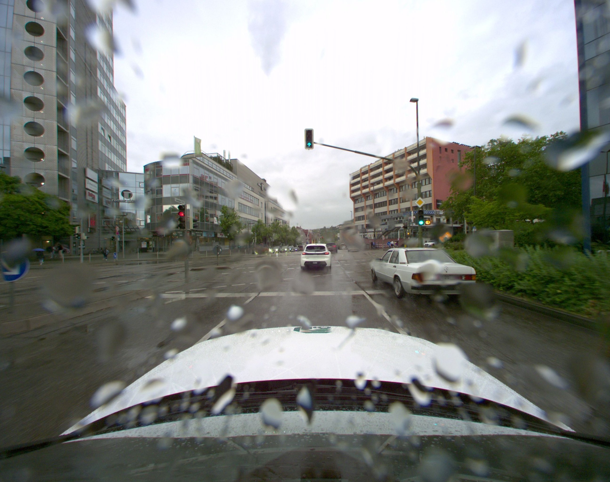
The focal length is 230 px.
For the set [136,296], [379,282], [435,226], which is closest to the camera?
[136,296]

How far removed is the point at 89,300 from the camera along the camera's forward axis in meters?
5.48

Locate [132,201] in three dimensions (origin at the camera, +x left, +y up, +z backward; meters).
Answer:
(35.61, 7.65, -45.88)

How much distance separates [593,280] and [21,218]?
4215 cm

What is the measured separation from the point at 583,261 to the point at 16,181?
46845 millimetres

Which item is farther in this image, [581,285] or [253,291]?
[253,291]

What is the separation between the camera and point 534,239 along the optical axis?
12.5 meters

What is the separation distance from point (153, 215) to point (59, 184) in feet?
51.6

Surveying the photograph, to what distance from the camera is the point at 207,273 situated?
11385mm

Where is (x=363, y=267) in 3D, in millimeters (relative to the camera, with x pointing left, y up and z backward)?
(-3311, -1660, -13888)

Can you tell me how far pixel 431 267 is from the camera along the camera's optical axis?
519cm

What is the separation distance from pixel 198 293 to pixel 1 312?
367 centimetres

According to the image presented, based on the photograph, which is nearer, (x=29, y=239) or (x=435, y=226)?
(x=29, y=239)

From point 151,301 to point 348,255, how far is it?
64.2ft

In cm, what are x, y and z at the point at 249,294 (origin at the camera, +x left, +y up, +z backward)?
(176, -160, -677)

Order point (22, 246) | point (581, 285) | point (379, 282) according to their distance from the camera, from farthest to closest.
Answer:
1. point (22, 246)
2. point (379, 282)
3. point (581, 285)

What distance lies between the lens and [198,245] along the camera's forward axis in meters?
43.4

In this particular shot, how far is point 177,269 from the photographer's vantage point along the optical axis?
1416 cm

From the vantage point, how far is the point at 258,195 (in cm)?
7227

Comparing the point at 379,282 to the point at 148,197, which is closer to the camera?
the point at 379,282

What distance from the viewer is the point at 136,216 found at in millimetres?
46381

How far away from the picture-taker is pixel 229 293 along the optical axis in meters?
7.01

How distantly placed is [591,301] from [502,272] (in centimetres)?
192
